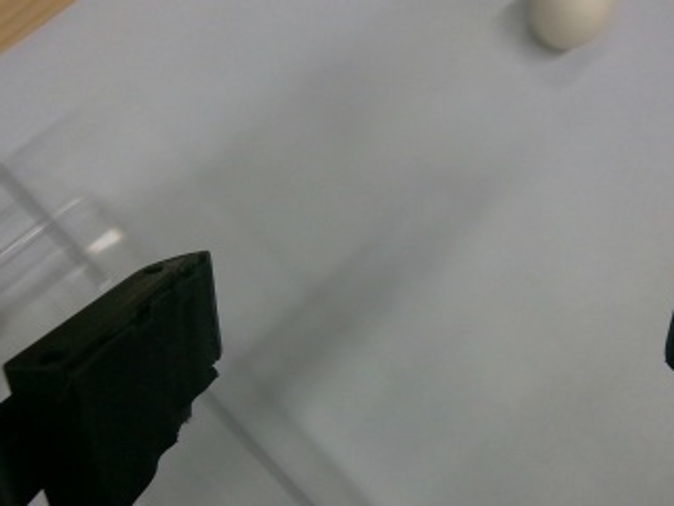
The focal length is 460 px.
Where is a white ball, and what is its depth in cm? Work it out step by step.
Location: (569, 22)
Opposite edges: (531, 25), (605, 25)
Apparent size = 605 - 531 = 74 px
Actual size ≈ 3.7 cm
Depth = focal length × actual size / apparent size = 460 × 3.7 / 74 = 23.0 cm
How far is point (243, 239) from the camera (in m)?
0.23
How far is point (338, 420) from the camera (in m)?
0.22
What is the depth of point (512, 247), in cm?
23.9
